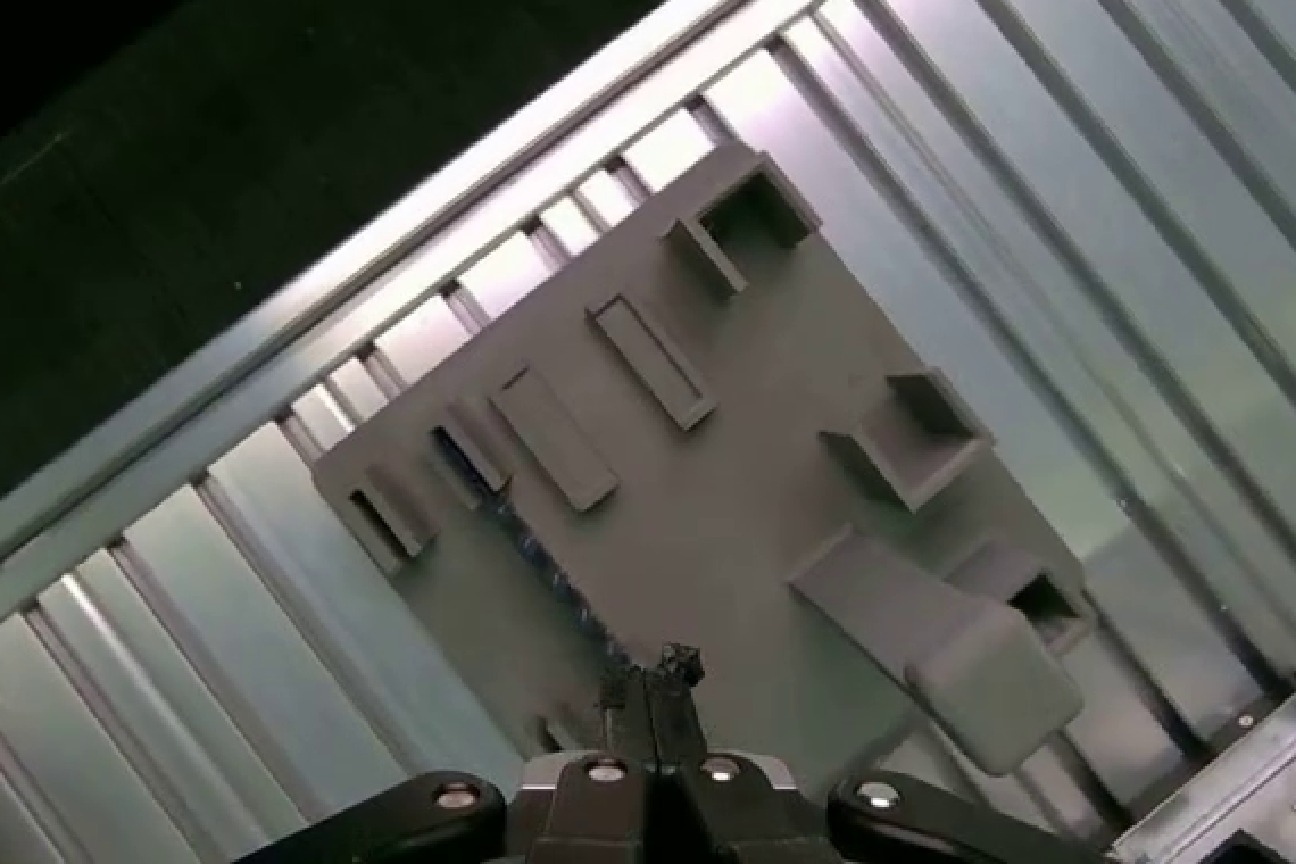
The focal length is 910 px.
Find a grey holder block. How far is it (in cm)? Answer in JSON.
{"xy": [965, 653], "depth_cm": 19.9}
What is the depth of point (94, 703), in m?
0.34
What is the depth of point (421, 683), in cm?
33.7
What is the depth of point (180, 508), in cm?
34.0
